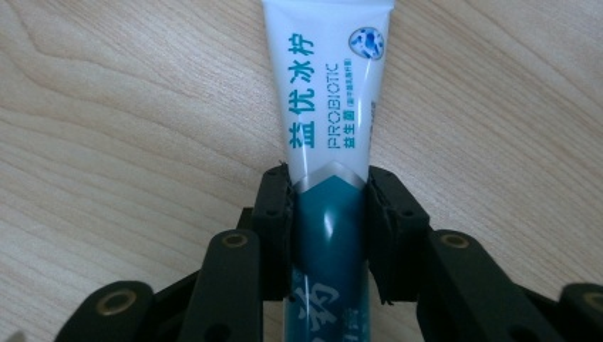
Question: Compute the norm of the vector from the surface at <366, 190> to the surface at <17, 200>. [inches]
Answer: 4.9 inches.

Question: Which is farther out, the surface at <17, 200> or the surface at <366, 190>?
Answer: The surface at <17, 200>.

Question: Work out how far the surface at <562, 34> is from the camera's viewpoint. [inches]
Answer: 4.6 inches.

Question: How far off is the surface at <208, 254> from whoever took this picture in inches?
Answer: 2.5 inches.

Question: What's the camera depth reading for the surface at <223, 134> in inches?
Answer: 4.5 inches.

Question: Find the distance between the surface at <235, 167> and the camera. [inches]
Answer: 4.5 inches.

